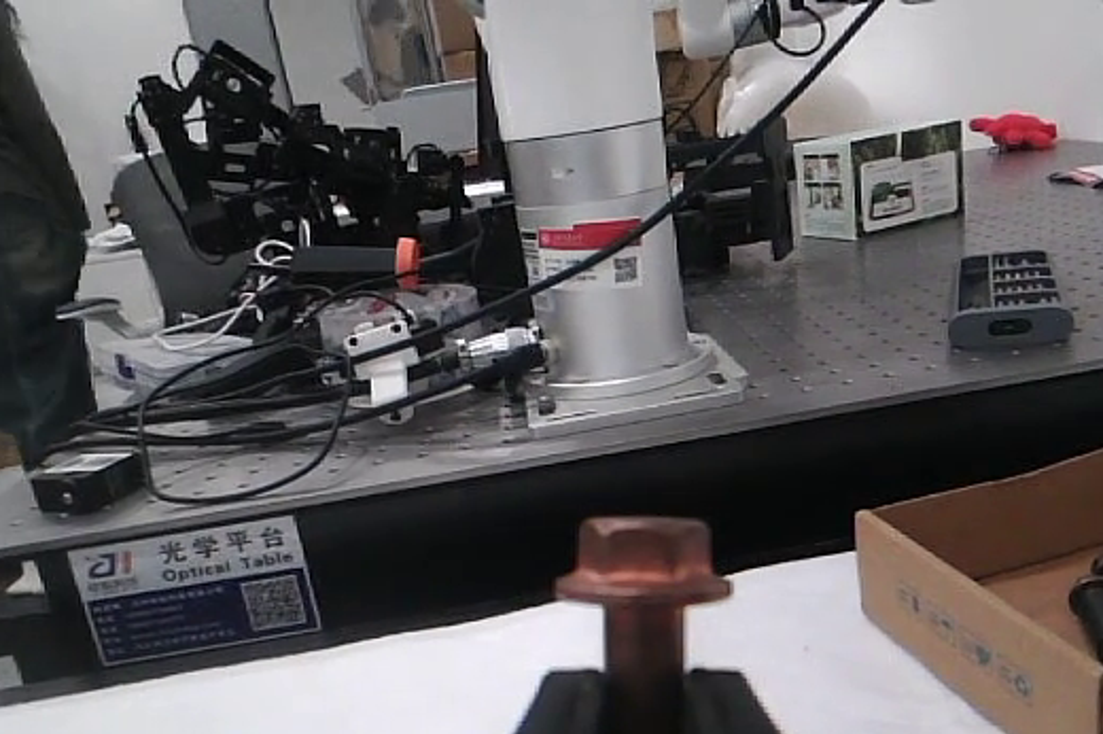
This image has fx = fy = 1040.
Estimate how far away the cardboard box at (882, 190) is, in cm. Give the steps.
Physical size ≈ 9.0 cm
Endpoints: (875, 133), (887, 227)
Apparent size = √((887 − 875)² + (227 − 133)²) = 95 px
Distance = focal length × physical size ÷ apparent size = 1040 × 9.0 ÷ 95 = 98.5 cm
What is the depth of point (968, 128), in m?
1.841
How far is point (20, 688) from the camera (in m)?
0.493
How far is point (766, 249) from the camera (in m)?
1.039
